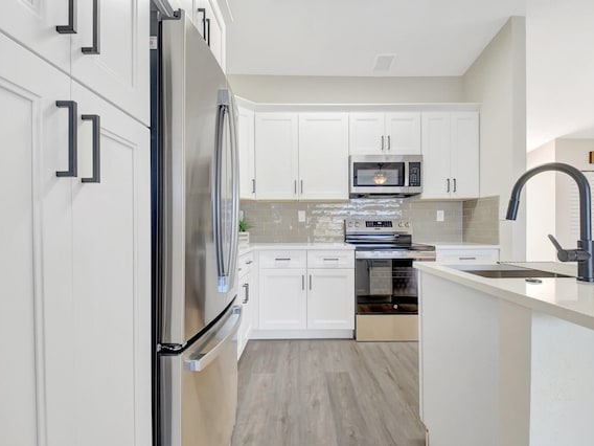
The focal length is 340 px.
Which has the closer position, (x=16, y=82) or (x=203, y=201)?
(x=16, y=82)

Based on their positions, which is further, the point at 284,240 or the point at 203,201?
the point at 284,240

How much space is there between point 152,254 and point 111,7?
2.12 ft

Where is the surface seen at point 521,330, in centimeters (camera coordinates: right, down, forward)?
(57, 27, 86)

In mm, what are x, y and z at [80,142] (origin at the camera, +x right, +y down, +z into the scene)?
(-418, -154, 677)

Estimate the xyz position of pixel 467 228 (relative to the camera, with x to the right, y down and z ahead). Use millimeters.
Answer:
(1843, 61, 3652)

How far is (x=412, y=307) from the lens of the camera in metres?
3.14

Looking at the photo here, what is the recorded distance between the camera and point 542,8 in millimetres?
2639

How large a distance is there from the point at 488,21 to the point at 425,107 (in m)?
0.86

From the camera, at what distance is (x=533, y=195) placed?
670 cm

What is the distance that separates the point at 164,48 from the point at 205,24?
0.66 m

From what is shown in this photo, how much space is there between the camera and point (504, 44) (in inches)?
113

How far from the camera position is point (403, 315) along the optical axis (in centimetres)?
312

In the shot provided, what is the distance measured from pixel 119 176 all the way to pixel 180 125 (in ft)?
0.94

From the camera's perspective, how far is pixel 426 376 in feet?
5.13

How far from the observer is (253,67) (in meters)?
3.63

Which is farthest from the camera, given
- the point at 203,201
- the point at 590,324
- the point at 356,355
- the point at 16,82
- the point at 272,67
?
the point at 272,67

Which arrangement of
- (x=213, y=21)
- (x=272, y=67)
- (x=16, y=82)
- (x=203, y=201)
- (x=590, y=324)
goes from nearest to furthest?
(x=16, y=82) → (x=590, y=324) → (x=203, y=201) → (x=213, y=21) → (x=272, y=67)

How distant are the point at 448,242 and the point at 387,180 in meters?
0.98

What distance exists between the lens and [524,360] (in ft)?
2.78

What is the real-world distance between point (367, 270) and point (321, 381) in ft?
3.82

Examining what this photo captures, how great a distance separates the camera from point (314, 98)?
12.4 feet

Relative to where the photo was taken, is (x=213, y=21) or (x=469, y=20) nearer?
(x=213, y=21)
